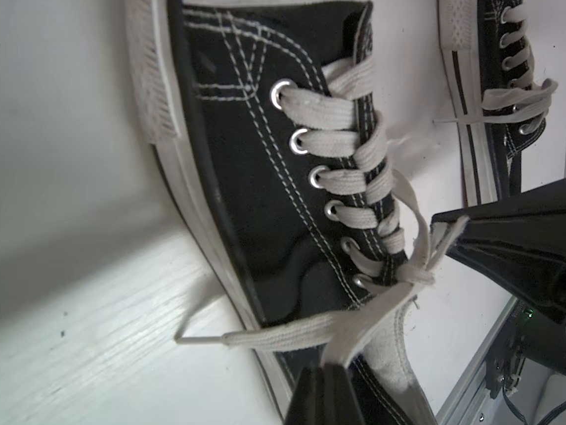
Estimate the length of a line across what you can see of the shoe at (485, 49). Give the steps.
Real size: about 5.8 cm
Opposite edges: (443, 56), (528, 43)
Size in the image = sqrt((528 - 443)^2 + (56 - 43)^2) = 86 px
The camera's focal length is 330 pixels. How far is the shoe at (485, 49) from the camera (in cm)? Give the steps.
Depth = focal length * real size / size in the image = 330 * 5.8 / 86 = 22.3 cm
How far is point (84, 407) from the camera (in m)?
0.111
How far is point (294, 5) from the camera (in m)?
0.100
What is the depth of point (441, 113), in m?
0.248
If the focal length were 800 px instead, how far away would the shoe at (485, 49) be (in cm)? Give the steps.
Depth = focal length * real size / size in the image = 800 * 5.8 / 86 = 54.0 cm
